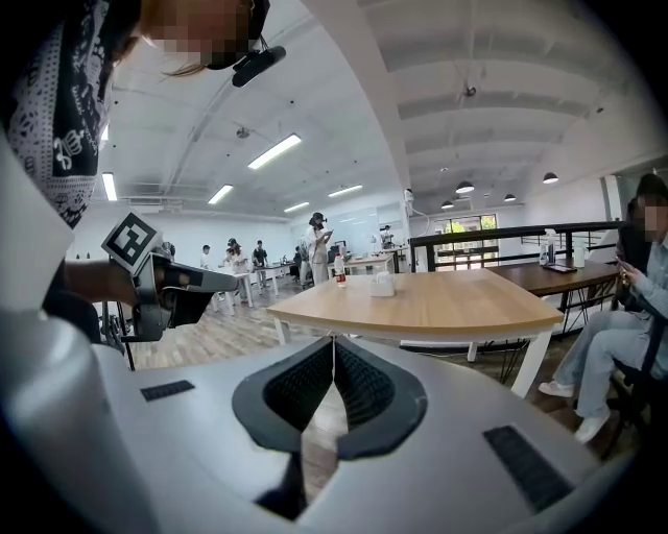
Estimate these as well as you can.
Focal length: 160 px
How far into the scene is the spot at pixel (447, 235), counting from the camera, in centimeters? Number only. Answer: 107.0
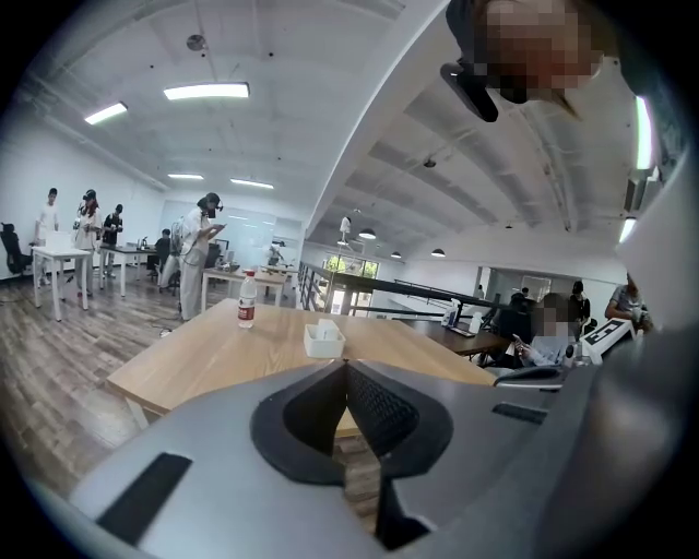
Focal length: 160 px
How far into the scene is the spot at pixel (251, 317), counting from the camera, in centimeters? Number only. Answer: 58.9
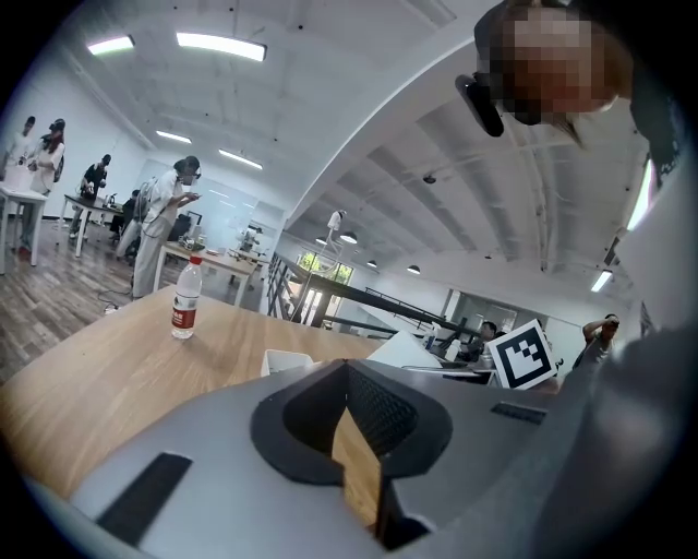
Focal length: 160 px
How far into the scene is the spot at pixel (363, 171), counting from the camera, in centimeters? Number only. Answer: 344.2
